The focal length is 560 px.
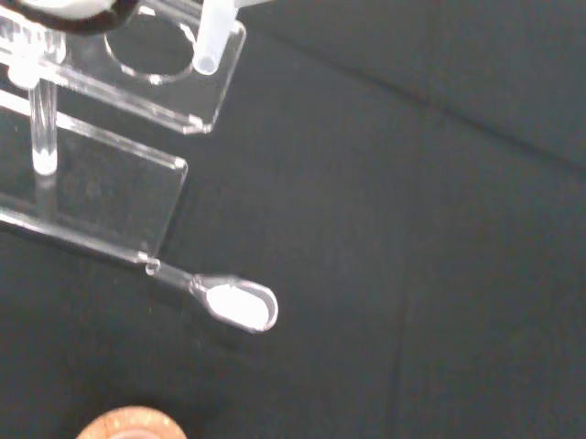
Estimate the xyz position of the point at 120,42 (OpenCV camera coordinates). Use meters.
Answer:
(-0.155, -0.158, 0.498)

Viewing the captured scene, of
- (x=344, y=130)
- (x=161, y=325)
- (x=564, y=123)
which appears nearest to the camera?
(x=161, y=325)

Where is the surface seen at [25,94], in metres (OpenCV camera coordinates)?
(-0.213, -0.099, 0.445)

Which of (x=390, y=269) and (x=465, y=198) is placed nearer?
(x=390, y=269)

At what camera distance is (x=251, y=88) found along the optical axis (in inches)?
20.98

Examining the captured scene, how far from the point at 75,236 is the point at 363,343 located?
0.810 ft

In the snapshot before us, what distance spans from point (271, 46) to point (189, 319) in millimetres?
289

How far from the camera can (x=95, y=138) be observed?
45.4 centimetres

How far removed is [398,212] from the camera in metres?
0.543

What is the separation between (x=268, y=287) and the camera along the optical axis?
1.522 feet

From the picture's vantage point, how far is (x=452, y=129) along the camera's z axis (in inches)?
24.16

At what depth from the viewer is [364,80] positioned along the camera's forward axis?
1.945 ft

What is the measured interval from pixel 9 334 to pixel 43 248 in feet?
0.211

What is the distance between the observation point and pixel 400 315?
50.1 centimetres

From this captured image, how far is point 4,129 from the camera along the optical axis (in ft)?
1.409

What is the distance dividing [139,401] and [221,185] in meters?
0.186

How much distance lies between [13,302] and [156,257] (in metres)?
0.102

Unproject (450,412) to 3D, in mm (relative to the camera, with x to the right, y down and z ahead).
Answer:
(133, 166, 484)

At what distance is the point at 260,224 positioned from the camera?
483 millimetres

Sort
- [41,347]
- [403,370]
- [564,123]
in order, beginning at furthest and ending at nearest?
[564,123] > [403,370] > [41,347]

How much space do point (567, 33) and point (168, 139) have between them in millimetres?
583

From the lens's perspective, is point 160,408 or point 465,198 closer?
point 160,408

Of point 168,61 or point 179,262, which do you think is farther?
point 168,61
